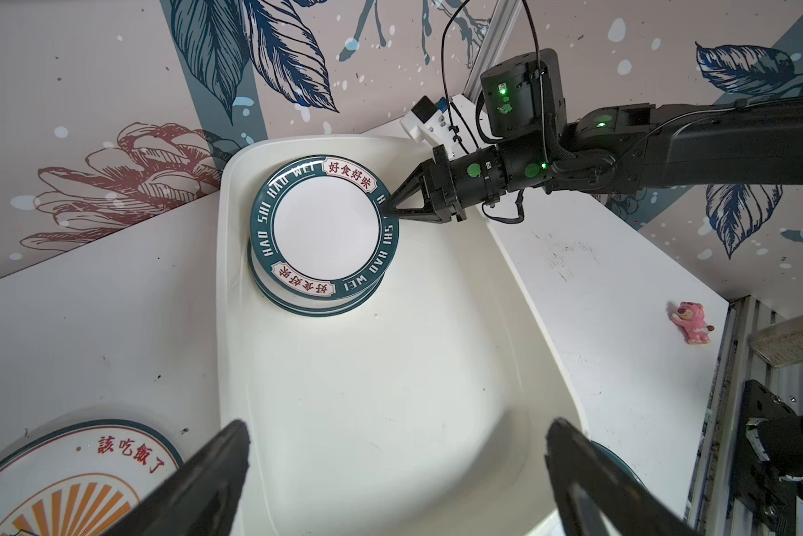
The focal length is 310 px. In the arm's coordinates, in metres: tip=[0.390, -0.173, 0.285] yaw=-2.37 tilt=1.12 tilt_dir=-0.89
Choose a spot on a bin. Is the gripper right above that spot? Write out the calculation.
Bin: at (388, 369)
Where the gripper would land: (342, 482)
Error right in the image ~ 0.044 m
Error up in the image ~ 0.105 m
Image right, in the arm's axes = (cos(yaw), sin(yaw)) = (cos(-2.37), sin(-2.37)) = (-0.717, -0.697)
Image up, in the arm's axes = (-sin(yaw), cos(yaw)) = (0.697, -0.717)
Move = error right * image right + error up * image up = 0.044 * (-0.717, -0.697) + 0.105 * (0.697, -0.717) = (0.042, -0.106) m
Goal = tip + move = (0.390, -0.173) + (0.042, -0.106) = (0.432, -0.279) m
Distance to move = sqrt(0.042**2 + (-0.106)**2) = 0.114 m
Lined up (within 0.02 m)? 0.114 >= 0.02, so no
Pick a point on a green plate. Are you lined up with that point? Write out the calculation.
Green plate: at (327, 229)
Where the gripper would land: (342, 482)
Error right in the image ~ -0.048 m
Error up in the image ~ 0.250 m
Image right, in the arm's axes = (cos(yaw), sin(yaw)) = (cos(-2.37), sin(-2.37)) = (-0.717, -0.697)
Image up, in the arm's axes = (-sin(yaw), cos(yaw)) = (0.697, -0.717)
Move = error right * image right + error up * image up = -0.048 * (-0.717, -0.697) + 0.250 * (0.697, -0.717) = (0.209, -0.146) m
Goal = tip + move = (0.390, -0.173) + (0.209, -0.146) = (0.599, -0.319) m
Distance to move = sqrt(0.209**2 + (-0.146)**2) = 0.255 m
Lined up (within 0.02 m)? 0.255 >= 0.02, so no
